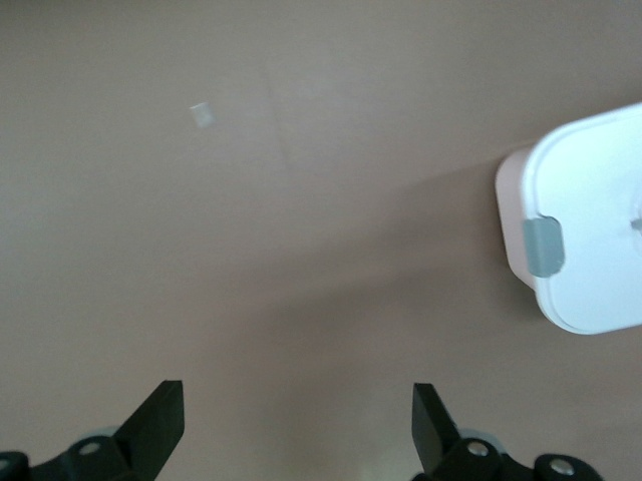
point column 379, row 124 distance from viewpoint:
52.0 cm
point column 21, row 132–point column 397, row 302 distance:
57.3 cm
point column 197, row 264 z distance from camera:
56.4 cm
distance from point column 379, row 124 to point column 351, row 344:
32.2 cm
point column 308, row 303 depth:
57.6 cm
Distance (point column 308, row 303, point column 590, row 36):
51.5 cm
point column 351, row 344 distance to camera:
59.1 cm
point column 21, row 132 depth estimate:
52.3 cm
